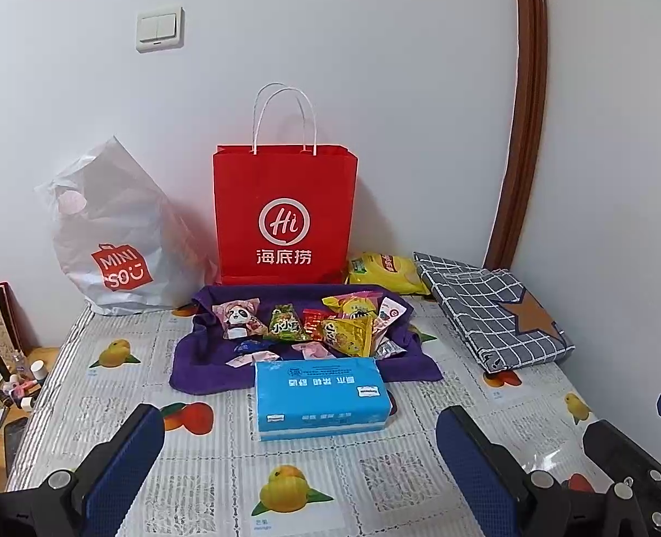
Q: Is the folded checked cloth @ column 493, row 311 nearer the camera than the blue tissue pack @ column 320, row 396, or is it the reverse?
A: the blue tissue pack
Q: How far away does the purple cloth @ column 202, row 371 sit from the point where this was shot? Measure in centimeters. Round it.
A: 40 cm
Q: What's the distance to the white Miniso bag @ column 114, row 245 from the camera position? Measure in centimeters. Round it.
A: 45 cm
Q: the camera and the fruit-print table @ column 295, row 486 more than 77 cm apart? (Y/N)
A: N
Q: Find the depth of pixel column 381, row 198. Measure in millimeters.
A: 725 mm
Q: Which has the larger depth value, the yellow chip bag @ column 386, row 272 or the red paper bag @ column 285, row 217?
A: the yellow chip bag
